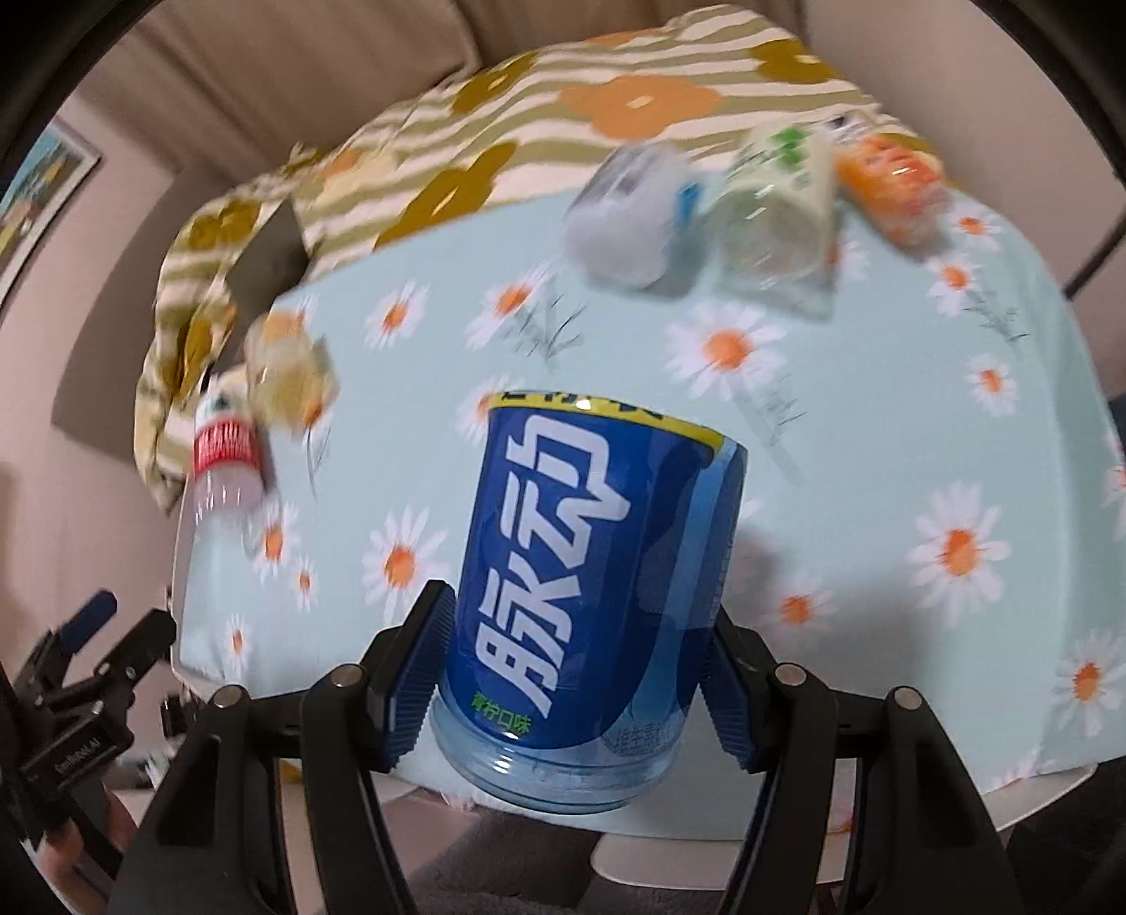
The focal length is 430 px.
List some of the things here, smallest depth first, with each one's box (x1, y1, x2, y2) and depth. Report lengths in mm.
1. translucent white plastic bottle: [564, 144, 700, 289], 183 mm
2. translucent white plastic bottle: [193, 389, 263, 526], 247 mm

